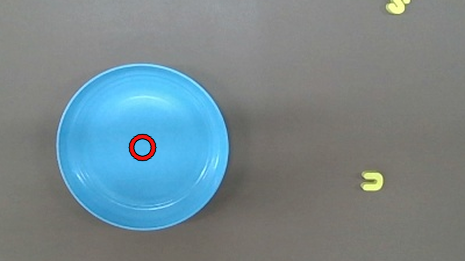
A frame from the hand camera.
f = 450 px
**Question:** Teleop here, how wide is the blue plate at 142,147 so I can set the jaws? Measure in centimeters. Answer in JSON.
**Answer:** {"value_cm": 19.9}

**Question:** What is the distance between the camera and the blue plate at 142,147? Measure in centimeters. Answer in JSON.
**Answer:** {"value_cm": 53.9}

